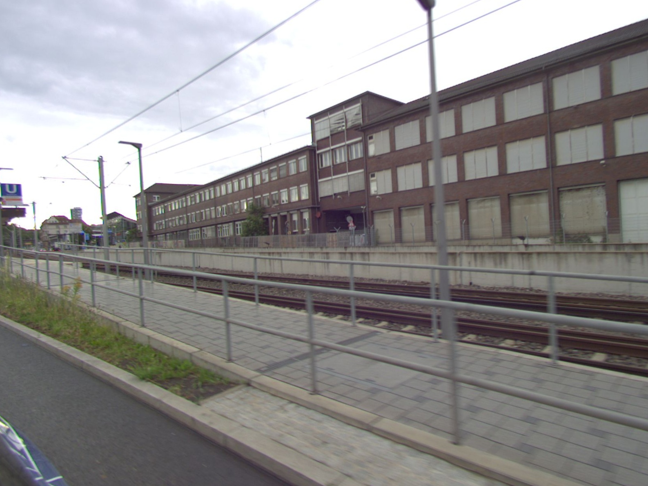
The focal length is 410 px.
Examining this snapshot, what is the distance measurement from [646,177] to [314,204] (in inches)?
1462

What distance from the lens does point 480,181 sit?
121 feet

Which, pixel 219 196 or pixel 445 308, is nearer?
pixel 445 308

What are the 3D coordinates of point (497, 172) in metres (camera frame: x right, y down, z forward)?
(15.56, -6.15, 35.85)

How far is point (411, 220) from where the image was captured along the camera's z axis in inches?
1710

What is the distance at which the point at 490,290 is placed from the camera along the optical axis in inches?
490

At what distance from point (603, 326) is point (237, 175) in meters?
69.0

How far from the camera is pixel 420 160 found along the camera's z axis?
4176 centimetres

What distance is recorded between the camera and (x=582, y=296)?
10.5 m

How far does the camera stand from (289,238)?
54.0m

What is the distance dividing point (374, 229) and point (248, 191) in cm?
2982

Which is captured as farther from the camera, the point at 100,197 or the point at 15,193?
the point at 100,197

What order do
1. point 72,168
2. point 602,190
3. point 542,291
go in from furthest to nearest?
point 602,190 → point 72,168 → point 542,291

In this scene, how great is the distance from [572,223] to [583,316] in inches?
1094

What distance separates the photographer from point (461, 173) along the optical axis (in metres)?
38.3

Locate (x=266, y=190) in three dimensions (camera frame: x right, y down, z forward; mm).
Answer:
(-9150, -8095, 65441)

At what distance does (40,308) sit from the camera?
31.6 ft

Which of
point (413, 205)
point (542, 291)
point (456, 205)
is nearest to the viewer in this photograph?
point (542, 291)

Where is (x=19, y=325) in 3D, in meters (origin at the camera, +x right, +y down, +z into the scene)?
(-5.79, 1.53, 8.07)

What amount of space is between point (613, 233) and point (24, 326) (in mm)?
34613

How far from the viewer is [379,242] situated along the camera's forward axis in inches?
1855

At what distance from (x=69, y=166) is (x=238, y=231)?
48018mm

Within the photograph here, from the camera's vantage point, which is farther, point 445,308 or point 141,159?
point 141,159
